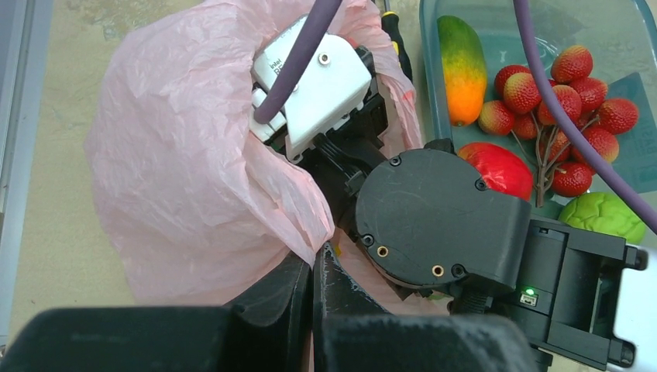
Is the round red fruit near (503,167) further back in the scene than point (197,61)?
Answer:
Yes.
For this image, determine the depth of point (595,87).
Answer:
32.5 cm.
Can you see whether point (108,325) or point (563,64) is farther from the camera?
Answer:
Point (563,64).
